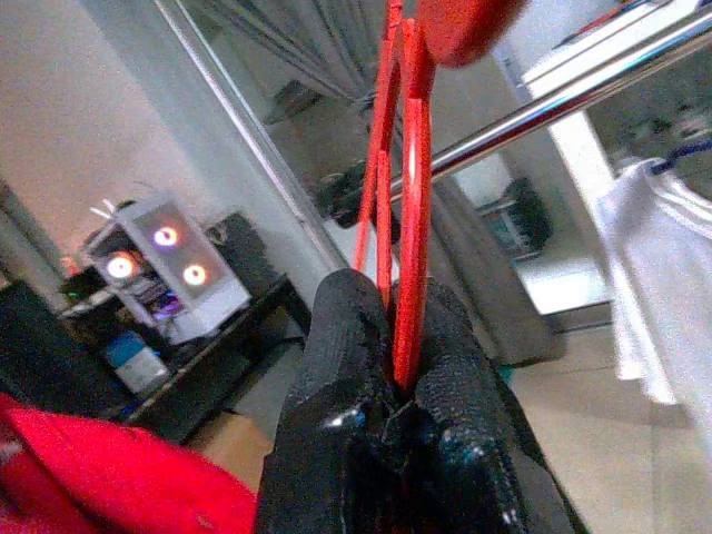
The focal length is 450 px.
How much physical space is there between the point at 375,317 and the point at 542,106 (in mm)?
265

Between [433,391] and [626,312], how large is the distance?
51.3cm

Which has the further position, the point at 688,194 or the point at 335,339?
the point at 688,194

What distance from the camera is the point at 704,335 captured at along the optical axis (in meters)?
0.414

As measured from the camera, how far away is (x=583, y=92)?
0.270 meters

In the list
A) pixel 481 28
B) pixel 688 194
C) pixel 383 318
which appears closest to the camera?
pixel 481 28

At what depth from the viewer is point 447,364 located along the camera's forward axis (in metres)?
0.065

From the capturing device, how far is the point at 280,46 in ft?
4.179

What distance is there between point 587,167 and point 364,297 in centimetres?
92.2

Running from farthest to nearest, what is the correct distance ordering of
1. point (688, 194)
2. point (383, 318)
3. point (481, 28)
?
point (688, 194), point (383, 318), point (481, 28)

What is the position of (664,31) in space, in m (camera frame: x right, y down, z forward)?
(0.168, -0.126, 0.243)

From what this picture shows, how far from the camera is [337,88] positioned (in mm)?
1292

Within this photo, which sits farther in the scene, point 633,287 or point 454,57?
point 633,287

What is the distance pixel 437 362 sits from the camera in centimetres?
6.6

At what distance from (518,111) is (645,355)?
1.152 ft

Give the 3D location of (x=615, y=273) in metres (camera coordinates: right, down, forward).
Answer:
(0.276, 0.011, 0.474)

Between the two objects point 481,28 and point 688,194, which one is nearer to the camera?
point 481,28

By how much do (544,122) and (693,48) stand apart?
82mm

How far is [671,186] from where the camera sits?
1.196 ft

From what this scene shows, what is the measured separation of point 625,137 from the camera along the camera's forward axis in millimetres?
836

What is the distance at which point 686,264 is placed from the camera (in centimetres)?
38.5

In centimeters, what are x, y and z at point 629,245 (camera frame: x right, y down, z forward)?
(26.5, -1.7, 43.3)
